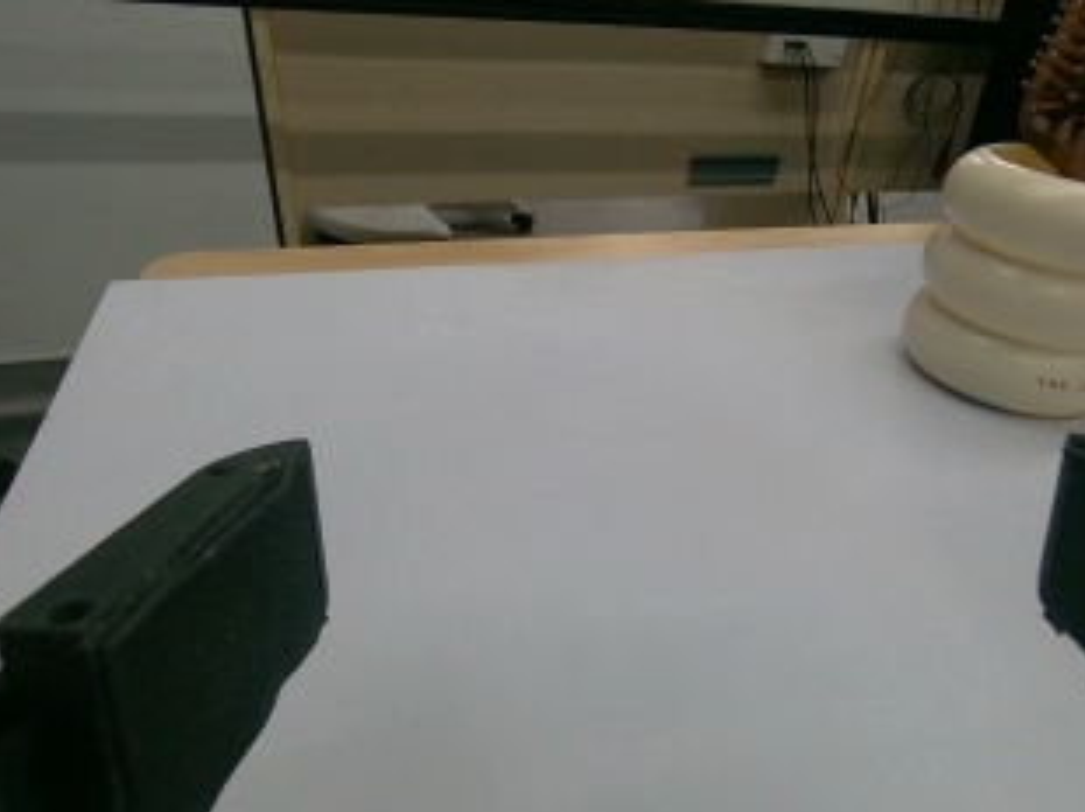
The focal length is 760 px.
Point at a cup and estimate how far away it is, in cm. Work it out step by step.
Position in the image: (1055, 278)
Edge pixels: (1021, 411), (1084, 185)
Span in pixels = √((1084 − 1021)² + (411 − 185)²) = 235 px
Real span ≈ 9.4 cm
Distance = focal length × real span / span in pixels = 760 × 9.4 / 235 = 30.4 cm
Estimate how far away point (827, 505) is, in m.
0.270
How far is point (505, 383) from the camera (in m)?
0.325
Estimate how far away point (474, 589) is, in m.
0.225
